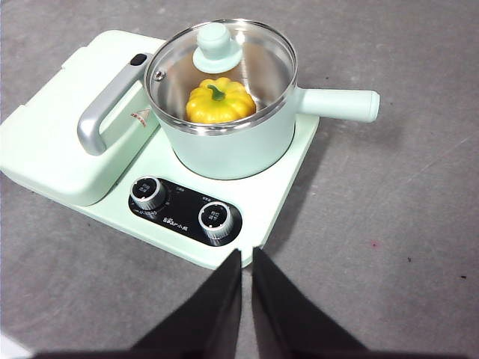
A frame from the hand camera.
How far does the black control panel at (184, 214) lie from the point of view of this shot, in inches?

I'd estimate 14.1 inches.

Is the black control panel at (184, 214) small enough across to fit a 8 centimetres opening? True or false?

true

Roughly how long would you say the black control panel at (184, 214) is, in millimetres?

Roughly 124 millimetres.

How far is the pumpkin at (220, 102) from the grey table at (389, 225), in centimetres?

Best guess: 23.8 centimetres.

